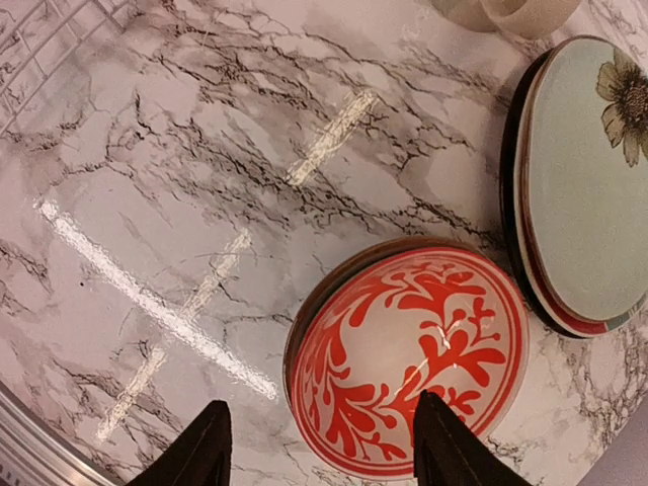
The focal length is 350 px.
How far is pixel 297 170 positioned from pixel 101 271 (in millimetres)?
135

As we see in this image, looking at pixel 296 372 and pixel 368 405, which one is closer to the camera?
pixel 296 372

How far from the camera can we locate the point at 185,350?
19.9 cm

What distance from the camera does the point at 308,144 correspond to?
0.634 feet

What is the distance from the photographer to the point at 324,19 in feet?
0.609

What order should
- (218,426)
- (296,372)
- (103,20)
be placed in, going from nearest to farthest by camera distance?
(218,426) < (296,372) < (103,20)

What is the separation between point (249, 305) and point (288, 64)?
14.3cm

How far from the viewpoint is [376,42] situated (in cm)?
19.0

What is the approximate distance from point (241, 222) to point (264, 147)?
44 millimetres

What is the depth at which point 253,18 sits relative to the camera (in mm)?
181

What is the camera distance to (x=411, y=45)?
19.3cm

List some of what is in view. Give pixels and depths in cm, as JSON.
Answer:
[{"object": "bowl", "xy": [405, 354], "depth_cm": 18.2}, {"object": "table", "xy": [152, 203], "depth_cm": 18.7}]

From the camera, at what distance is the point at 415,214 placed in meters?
0.204

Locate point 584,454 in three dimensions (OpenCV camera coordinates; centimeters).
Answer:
(30.6, 24.3, 26.1)

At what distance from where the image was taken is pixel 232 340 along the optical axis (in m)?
0.201

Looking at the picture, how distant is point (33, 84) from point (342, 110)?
0.212m

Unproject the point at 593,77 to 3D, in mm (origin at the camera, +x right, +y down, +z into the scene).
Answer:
(190, -111, 168)
